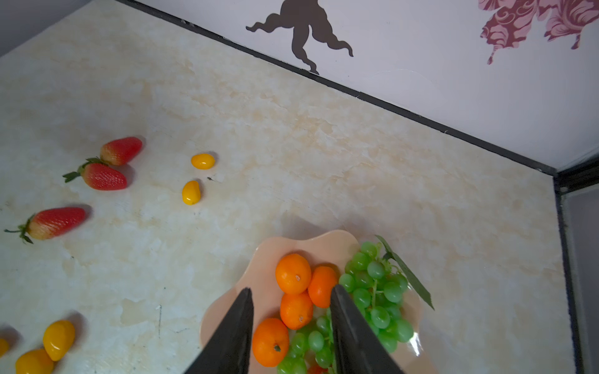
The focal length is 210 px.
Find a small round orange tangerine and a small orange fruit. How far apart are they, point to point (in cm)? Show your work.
Small round orange tangerine: at (296, 304), depth ≈ 25.3 cm
Small orange fruit: at (292, 271), depth ≈ 24.8 cm
Gap in the image plane ≈ 3.9 cm
Depth gap = 25.3 - 24.8 = 0.5 cm
Total distance = √(gap in the image plane² + depth gap²) = √(3.9² + 0.5²) = 3.9 cm
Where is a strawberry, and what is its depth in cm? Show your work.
Location: (119, 151)
Edge pixels: (118, 139), (124, 163)
Size in the image = √((124 - 118)² + (163 - 139)²) = 25 px
Real size ≈ 3.9 cm
Depth = focal length · real size / size in the image = 210 · 3.9 / 25 = 32.8 cm
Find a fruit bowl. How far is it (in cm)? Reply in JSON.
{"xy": [331, 248], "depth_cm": 27.0}
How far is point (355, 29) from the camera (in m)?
0.407
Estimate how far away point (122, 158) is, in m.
0.340
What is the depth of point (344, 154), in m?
0.402
